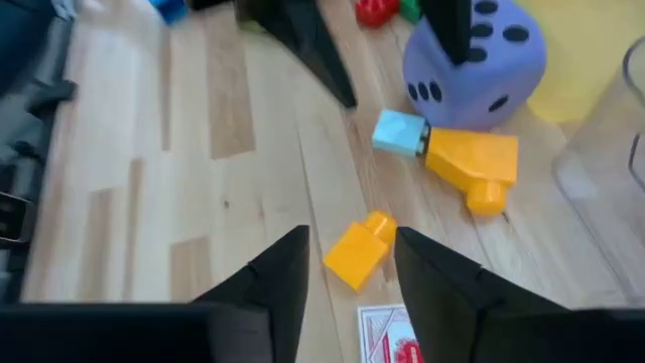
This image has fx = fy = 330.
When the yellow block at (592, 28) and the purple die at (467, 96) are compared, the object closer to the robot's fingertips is the purple die.
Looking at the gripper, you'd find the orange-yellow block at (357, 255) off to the right in this shot.
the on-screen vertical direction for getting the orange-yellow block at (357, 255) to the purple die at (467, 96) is up
